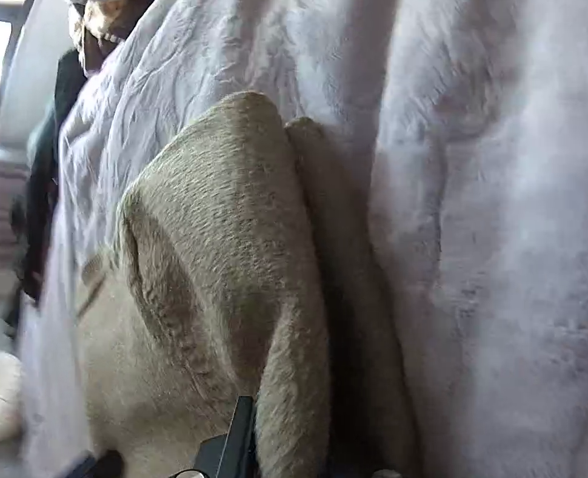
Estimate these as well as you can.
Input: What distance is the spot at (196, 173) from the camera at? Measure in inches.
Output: 5.3in.
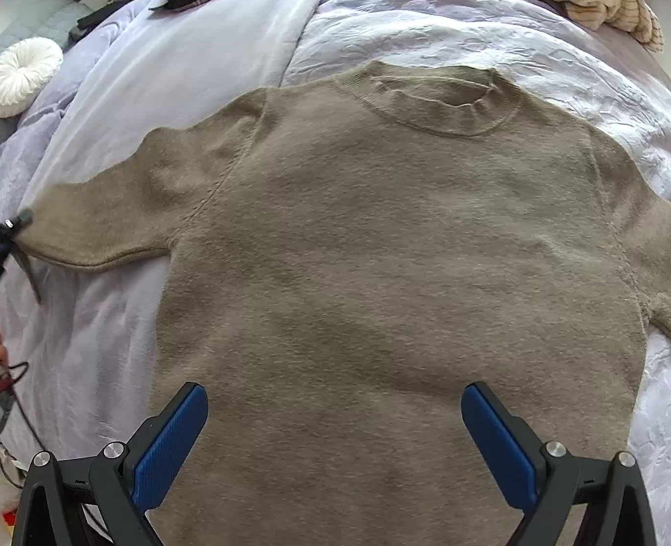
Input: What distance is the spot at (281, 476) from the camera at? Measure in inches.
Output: 6.4in.
